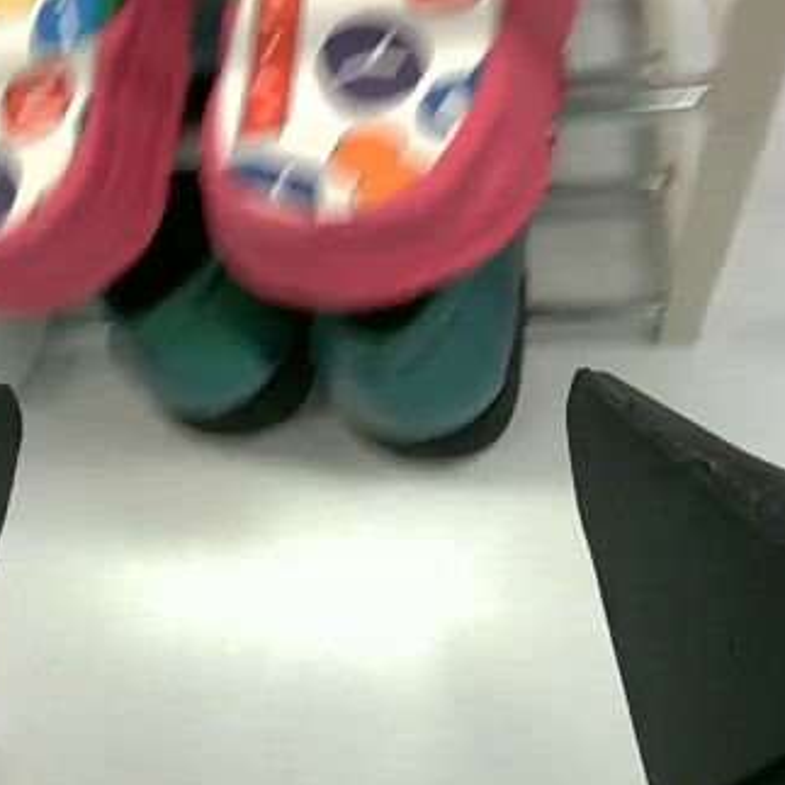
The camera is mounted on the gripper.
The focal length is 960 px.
Q1. If you push the red-strapped printed flip-flop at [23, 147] toward the centre of the photo, on which side of it are you, left or right?
A1. Left

Q2. If someone wants to set a spoon beside the red-strapped printed flip-flop on the same side as the gripper, which side, right or left, in the camera's view should they use?
A2. Right

